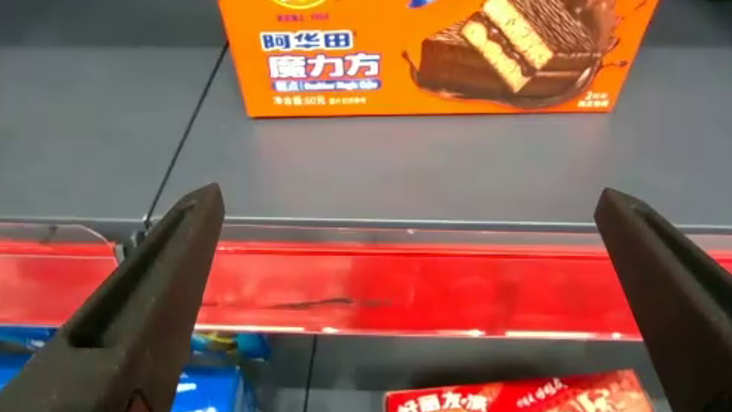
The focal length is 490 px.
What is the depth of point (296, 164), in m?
0.232
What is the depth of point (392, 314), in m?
0.212
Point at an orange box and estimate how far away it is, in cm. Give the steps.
Location: (441, 24)
Edges: (226, 34), (643, 34)
Apparent size = 643 - 226 = 417 px
True size ≈ 18.8 cm
Depth = focal length × true size / apparent size = 490 × 18.8 / 417 = 22.1 cm
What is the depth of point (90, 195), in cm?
21.9
